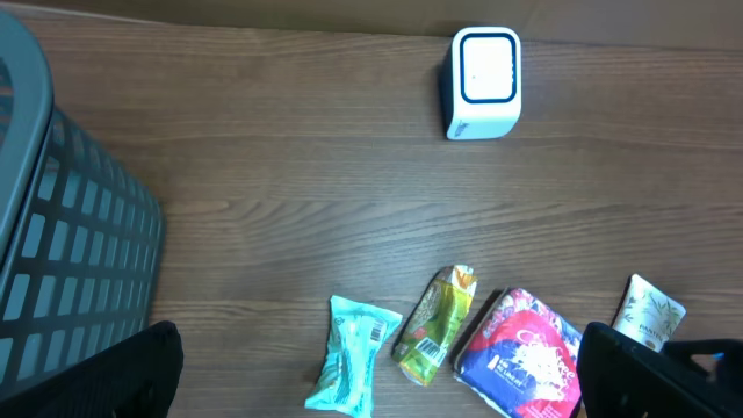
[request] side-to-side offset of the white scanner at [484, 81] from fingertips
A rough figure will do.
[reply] 5 inches to the right.
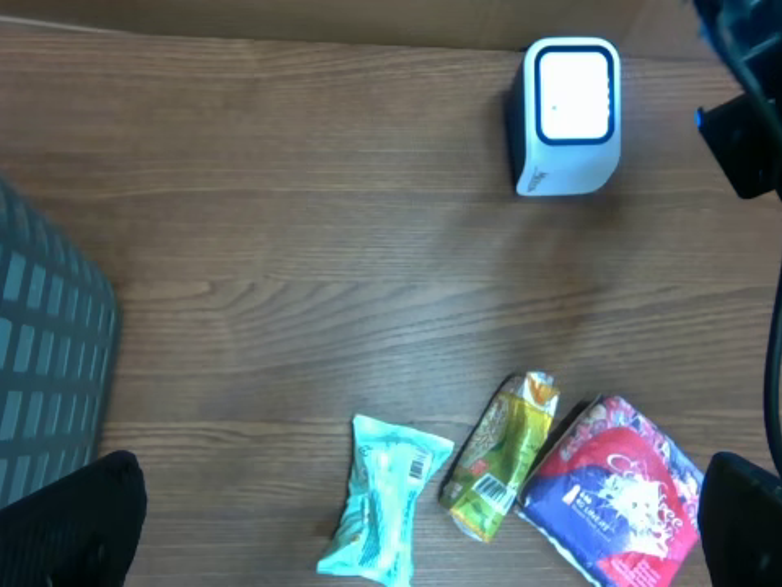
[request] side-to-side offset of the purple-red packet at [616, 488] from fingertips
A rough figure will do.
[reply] 6 inches to the right.
